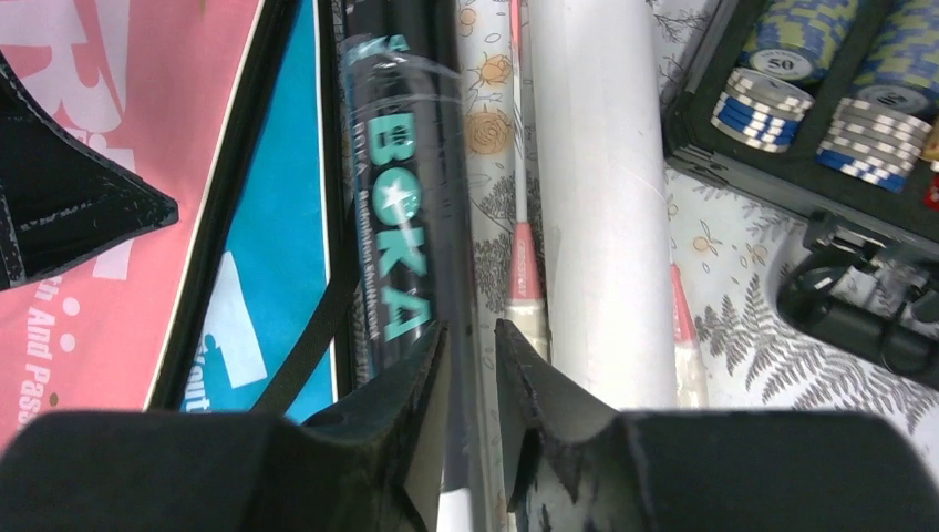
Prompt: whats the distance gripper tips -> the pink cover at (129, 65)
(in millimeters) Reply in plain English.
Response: The distance from the fingertips to the pink cover at (129, 65) is 284 mm.

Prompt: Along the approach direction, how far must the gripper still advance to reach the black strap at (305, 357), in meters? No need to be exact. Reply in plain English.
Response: The forward distance from the fingertips along the gripper's axis to the black strap at (305, 357) is 0.07 m.

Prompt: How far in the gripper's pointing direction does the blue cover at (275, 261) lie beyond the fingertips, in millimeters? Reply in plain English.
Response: Moving straight along its axis, the tool tip reaches the level of the blue cover at (275, 261) after 113 mm.

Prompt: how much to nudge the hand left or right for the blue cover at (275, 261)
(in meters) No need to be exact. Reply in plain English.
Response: Centering the tool tip on the blue cover at (275, 261) calls for a sideways translation of 0.12 m to the left.

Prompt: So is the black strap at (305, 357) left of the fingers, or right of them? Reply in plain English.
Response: In this image, the black strap at (305, 357) sits on the gripper's left.

